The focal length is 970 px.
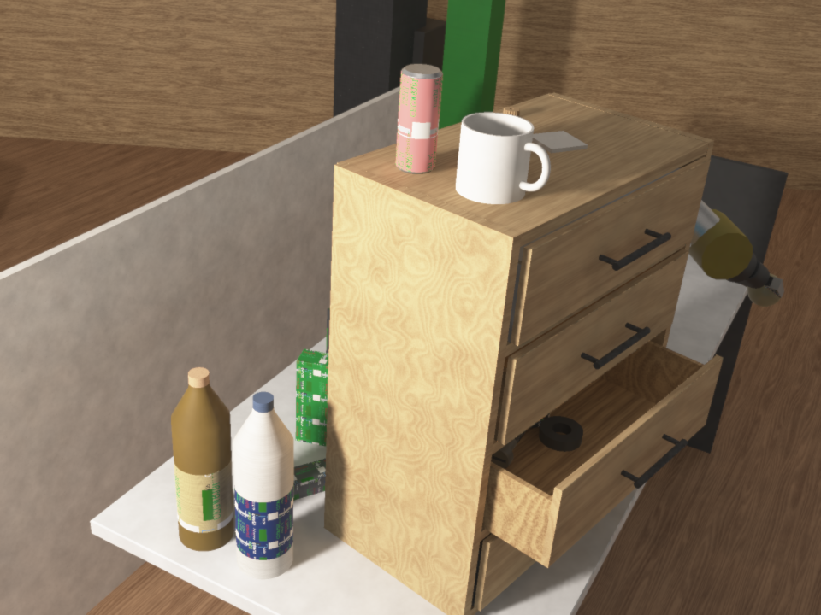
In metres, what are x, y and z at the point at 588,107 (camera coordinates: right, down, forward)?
(0.291, -0.327, 1.579)

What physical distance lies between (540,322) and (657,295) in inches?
13.81

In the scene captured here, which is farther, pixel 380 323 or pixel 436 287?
pixel 380 323

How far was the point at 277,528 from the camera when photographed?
1450 millimetres

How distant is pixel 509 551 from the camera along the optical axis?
143.8cm

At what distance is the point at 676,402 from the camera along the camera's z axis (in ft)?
4.80

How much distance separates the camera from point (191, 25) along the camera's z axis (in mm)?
4391

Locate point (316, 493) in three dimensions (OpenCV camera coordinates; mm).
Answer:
(-162, 321, 1671)

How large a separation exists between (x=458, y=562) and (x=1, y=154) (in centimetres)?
380.4

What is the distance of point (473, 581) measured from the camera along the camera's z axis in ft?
4.62

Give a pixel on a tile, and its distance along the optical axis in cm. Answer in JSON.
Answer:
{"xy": [558, 142], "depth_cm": 140.3}

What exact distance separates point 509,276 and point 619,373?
622 mm

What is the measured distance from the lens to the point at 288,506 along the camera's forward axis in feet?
4.76

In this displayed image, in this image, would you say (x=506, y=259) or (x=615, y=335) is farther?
(x=615, y=335)

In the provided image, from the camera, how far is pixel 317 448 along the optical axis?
5.839 ft

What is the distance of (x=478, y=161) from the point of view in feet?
3.89

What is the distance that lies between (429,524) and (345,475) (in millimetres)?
173

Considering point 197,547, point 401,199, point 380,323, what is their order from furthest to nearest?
point 197,547 → point 380,323 → point 401,199
